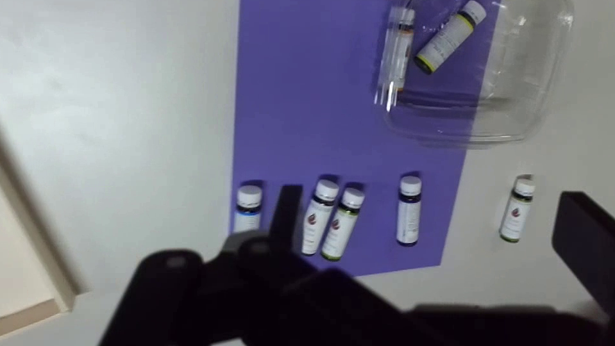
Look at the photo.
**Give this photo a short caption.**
Small labelled bottles around a robot gripper

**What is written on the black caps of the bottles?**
The bottle caps are white, not black.

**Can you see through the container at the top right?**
Yes, it's clear.

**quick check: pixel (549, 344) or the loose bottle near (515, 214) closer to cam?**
Pixel (549, 344).

